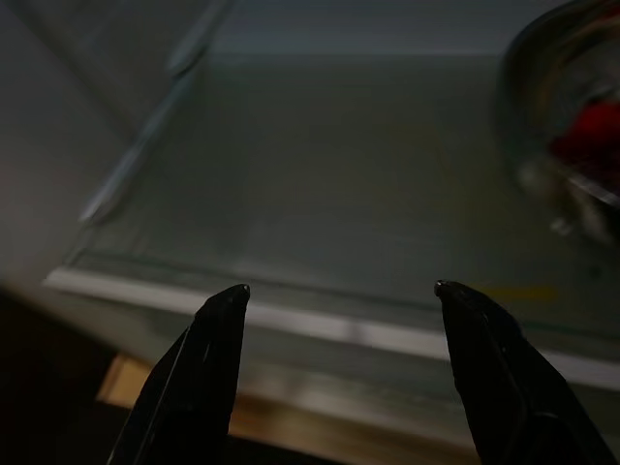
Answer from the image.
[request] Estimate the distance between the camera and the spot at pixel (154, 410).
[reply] About 0.07m.
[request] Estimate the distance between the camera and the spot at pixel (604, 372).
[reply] About 0.17m.
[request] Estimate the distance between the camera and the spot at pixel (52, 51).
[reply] About 0.27m.
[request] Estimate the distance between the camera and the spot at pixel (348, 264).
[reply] About 0.25m.
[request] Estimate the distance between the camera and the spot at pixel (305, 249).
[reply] About 0.26m.
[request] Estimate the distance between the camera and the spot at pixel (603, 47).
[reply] About 0.20m.
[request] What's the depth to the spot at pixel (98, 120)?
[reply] About 0.31m.
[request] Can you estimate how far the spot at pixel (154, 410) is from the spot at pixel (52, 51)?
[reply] About 0.29m.
